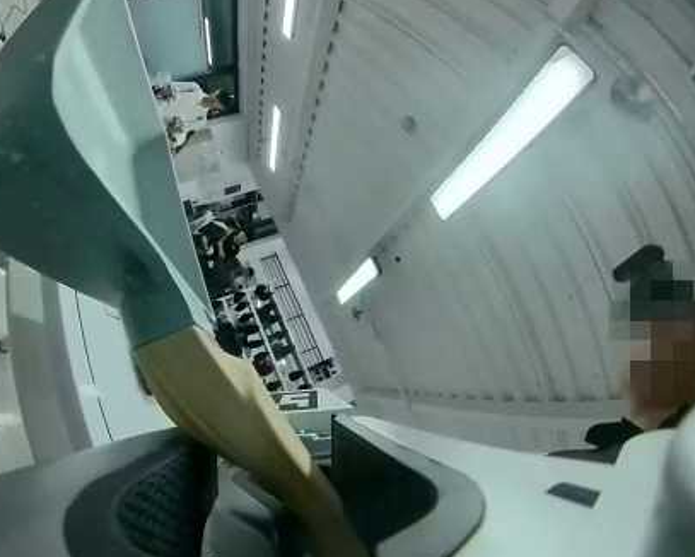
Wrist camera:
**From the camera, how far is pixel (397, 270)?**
~10.4 ft.

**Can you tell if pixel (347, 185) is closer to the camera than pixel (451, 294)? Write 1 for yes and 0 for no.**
0

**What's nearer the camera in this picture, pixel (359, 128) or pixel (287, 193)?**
Pixel (359, 128).

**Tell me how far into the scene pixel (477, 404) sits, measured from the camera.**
~8.1 ft.

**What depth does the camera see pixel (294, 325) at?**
~13.8 ft.

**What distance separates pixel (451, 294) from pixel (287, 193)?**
~10.9 ft.

